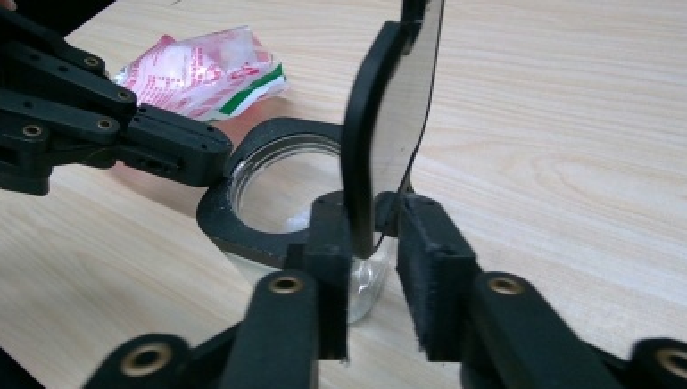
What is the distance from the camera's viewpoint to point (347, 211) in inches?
3.61

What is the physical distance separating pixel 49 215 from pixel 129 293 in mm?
123

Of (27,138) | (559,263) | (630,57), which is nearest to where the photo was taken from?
(27,138)

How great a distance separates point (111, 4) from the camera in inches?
20.97

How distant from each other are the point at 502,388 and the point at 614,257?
187mm

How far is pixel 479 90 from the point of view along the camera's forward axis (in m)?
0.304

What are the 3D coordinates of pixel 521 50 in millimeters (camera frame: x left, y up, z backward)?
(-148, 120, -324)

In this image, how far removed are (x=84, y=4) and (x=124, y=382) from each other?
2.327ft

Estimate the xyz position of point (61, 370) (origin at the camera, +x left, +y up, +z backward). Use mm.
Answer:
(167, -104, -225)

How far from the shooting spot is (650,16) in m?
0.321

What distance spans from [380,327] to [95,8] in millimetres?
638

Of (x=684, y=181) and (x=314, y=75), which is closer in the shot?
(x=684, y=181)

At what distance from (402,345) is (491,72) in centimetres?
22.8

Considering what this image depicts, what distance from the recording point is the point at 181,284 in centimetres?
24.7

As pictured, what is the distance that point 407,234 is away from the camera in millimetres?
94

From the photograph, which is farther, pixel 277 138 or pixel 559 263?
pixel 559 263

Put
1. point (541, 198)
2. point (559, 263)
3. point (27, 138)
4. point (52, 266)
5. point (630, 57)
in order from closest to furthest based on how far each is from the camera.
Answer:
point (27, 138)
point (559, 263)
point (541, 198)
point (52, 266)
point (630, 57)

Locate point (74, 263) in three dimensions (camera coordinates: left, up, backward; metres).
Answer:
(0.193, -0.049, -0.273)

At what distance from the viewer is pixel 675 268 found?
0.200 m

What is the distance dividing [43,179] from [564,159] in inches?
11.11

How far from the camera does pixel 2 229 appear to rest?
30.7 centimetres

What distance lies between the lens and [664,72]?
11.10 inches

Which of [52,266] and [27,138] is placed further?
[52,266]
